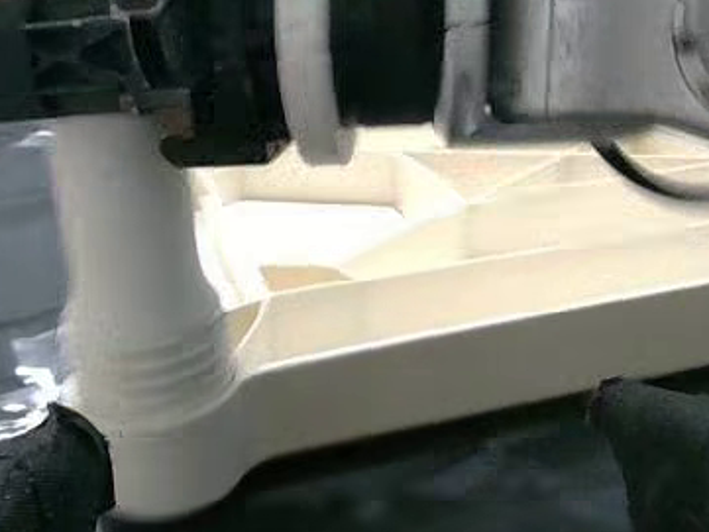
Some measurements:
Range to point (554, 403) in centimetres? 28.5
Range to point (491, 106) in centimetres? 17.5
Range to point (99, 285) in centimetres? 21.0
Range to point (344, 485) in centimetres? 24.7
Range to point (588, 61) in centimetres? 16.3
Range to point (503, 48) in centimetres? 17.0
Please determine how far apart point (503, 48) and point (491, 106) are. (in centimetres) 1.2
